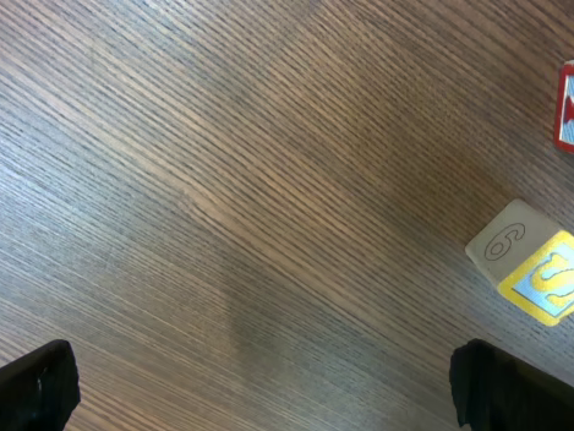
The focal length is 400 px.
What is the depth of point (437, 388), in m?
0.198
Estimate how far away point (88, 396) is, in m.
0.218
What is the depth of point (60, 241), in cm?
18.0
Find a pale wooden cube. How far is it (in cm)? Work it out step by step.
Position in the image: (544, 269)
Endpoints: (511, 300), (565, 232)
Size in pixels = sqrt((565 - 511)^2 + (300 - 232)^2) = 87 px
Real size ≈ 2.9 cm
Depth = focal length * real size / size in pixels = 400 * 2.9 / 87 = 13.3 cm
